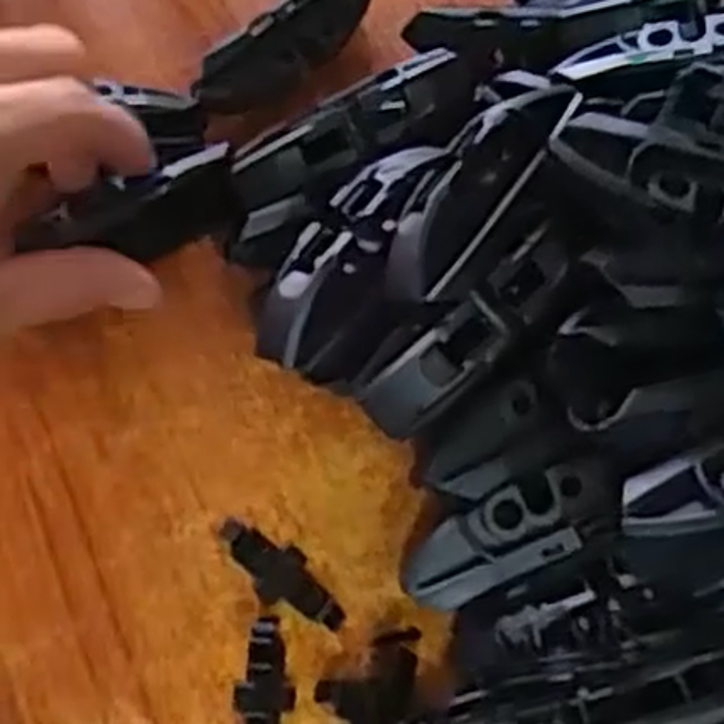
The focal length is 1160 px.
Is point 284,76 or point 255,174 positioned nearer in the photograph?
point 255,174

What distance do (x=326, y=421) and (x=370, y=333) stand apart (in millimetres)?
36

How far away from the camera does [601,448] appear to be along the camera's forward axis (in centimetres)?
27.2

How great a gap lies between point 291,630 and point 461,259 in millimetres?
97

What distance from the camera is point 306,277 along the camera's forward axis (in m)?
0.28

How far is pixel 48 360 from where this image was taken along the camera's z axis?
11.88 inches

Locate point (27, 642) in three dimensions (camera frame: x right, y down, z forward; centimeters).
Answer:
(-7.7, 6.5, 27.2)

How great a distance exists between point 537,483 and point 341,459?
54 mm

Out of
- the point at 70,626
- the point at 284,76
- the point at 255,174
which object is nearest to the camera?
the point at 70,626

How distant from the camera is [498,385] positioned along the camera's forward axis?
282 millimetres

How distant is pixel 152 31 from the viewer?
0.35 meters

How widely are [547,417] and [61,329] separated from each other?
0.13m

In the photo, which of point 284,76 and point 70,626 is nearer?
point 70,626

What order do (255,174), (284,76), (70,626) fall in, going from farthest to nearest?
(284,76)
(255,174)
(70,626)

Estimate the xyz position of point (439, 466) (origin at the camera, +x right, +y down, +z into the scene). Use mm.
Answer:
(18, 24, 274)

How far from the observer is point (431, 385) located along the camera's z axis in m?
0.27

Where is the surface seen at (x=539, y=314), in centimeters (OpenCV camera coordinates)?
(4.2, -1.1, 27.8)

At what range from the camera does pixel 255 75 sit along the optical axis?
337mm

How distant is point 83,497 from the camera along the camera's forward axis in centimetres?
28.8

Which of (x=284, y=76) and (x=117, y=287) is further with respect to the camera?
(x=284, y=76)

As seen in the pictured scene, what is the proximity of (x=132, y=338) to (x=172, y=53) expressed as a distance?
0.10m

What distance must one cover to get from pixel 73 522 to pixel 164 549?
23mm

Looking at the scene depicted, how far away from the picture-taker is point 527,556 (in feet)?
0.89
